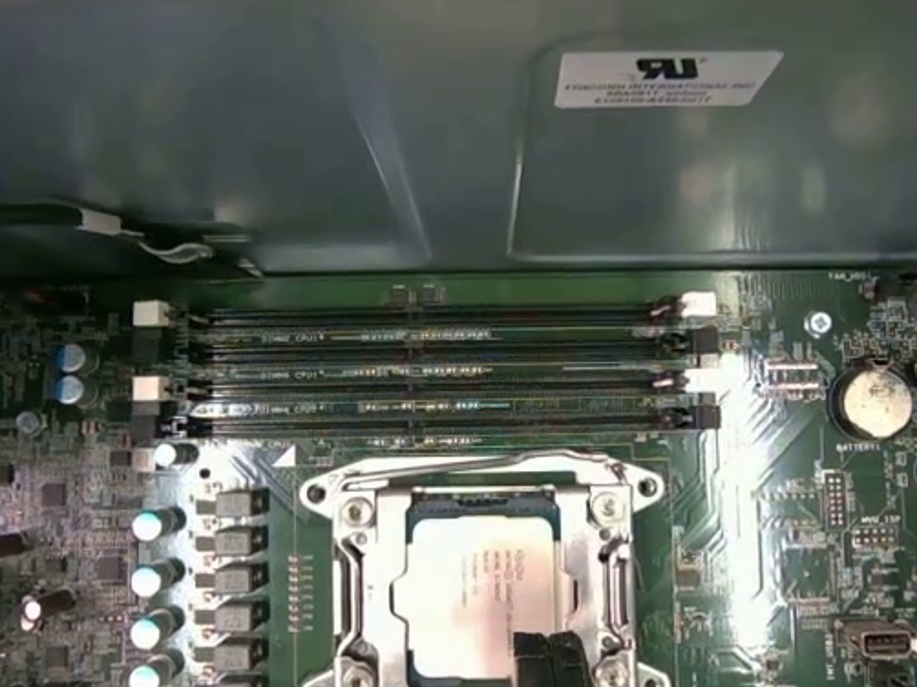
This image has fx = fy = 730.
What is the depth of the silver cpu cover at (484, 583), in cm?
20.2
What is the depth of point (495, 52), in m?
0.09
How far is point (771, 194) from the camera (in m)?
0.15
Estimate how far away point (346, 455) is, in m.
0.21
